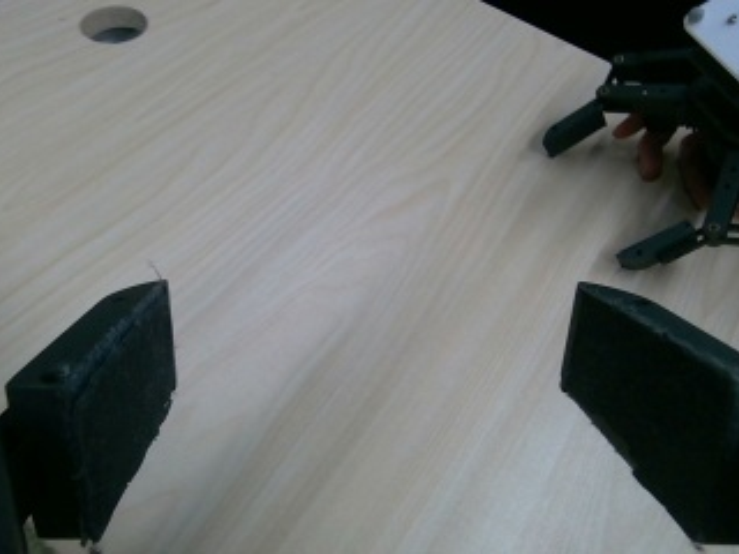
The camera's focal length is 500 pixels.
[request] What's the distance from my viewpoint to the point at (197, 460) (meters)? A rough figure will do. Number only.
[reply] 0.22
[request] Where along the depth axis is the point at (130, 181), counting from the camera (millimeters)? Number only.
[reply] 292
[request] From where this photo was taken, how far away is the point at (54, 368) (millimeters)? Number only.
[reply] 62
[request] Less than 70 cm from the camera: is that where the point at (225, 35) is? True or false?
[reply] true
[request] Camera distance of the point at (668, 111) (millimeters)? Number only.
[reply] 321
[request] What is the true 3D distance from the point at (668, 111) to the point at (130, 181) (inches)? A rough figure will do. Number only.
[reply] 13
